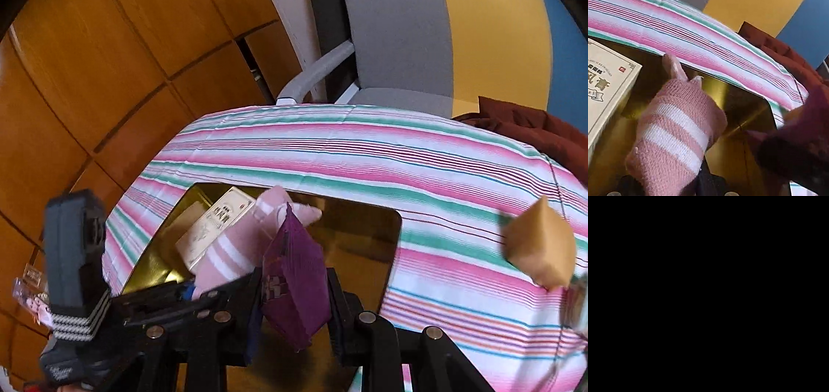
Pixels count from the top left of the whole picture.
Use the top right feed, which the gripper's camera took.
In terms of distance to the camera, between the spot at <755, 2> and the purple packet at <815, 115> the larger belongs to the spot at <755, 2>.
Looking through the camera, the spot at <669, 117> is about 91 millimeters away.
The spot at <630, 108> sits 158 millimeters from the camera.
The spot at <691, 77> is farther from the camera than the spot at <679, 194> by 84 millimeters.
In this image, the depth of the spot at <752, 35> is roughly 512 millimeters.
